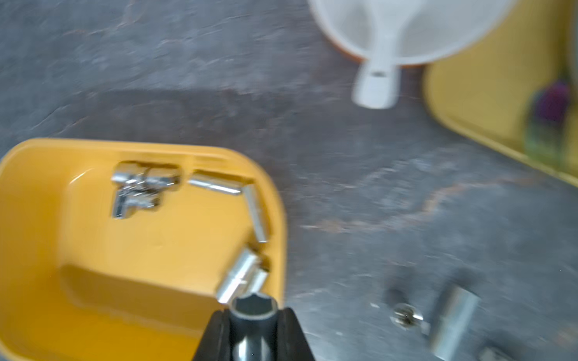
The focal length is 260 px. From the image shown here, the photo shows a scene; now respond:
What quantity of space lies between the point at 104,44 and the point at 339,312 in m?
0.328

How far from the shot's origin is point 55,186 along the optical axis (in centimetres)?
22.1

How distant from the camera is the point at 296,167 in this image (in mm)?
226

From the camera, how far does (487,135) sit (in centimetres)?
20.8

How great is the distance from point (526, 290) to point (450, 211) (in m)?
0.067

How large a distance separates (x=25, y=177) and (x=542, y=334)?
40.7cm

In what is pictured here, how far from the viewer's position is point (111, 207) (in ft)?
0.772

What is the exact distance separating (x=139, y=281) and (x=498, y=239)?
29.5cm

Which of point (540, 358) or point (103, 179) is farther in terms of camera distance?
point (103, 179)

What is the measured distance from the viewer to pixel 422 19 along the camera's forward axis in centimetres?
19.0

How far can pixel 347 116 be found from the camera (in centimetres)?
22.3

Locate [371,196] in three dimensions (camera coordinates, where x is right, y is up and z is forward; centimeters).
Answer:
(6.3, -1.1, 22.0)

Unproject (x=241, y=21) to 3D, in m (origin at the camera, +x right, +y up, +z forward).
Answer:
(-0.044, 0.136, 0.232)

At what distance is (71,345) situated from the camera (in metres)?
0.197

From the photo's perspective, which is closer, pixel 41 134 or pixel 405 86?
pixel 405 86

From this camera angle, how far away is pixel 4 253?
18.7 centimetres

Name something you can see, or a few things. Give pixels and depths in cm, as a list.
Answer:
- steel hex socket [253,346]: 7.8 cm
- deep yellow-orange plastic storage box [19,248]: 19.6 cm
